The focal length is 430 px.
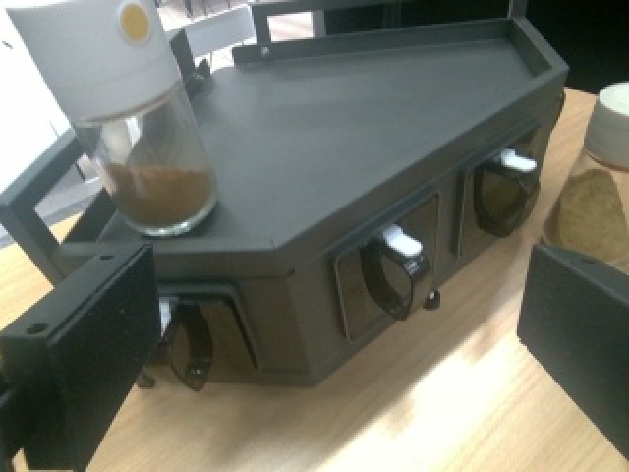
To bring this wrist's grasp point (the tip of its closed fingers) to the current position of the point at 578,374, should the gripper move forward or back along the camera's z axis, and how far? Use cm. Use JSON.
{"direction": "back", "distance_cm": 3.4}

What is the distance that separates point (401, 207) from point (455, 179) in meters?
0.049

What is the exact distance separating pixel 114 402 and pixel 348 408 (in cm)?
21.2

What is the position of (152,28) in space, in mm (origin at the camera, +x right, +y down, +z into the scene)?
(-65, -83, 169)

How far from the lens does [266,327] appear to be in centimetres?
21.9

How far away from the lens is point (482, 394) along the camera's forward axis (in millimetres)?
264

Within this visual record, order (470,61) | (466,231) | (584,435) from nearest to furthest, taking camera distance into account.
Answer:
(584,435), (466,231), (470,61)

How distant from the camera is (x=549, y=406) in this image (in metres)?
0.255

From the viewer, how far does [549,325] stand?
0.285ft

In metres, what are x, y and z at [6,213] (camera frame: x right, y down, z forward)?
(-0.137, -0.010, 0.185)

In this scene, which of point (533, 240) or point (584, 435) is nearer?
point (584, 435)

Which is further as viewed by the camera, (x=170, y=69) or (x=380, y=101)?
(x=380, y=101)

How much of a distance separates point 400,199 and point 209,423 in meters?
0.181

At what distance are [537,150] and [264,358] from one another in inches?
9.40

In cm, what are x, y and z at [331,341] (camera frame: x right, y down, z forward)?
(0.9, 6.0, 24.3)

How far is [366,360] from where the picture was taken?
0.942 ft

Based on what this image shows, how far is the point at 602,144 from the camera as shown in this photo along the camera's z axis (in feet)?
0.915

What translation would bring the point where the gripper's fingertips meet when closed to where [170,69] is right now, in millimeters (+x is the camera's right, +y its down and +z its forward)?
(-69, -79, 67)

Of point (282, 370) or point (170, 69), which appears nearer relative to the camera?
point (170, 69)

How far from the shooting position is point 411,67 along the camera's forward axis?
0.369 meters

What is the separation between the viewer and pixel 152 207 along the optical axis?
20.4 cm

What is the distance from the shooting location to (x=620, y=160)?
0.906ft

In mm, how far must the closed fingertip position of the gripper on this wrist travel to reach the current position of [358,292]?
127

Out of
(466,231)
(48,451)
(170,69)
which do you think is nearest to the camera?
(48,451)

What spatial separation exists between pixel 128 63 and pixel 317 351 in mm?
168

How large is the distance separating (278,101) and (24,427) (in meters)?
0.321

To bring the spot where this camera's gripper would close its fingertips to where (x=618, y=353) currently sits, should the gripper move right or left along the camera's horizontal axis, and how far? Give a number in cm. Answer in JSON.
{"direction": "right", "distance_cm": 4.4}
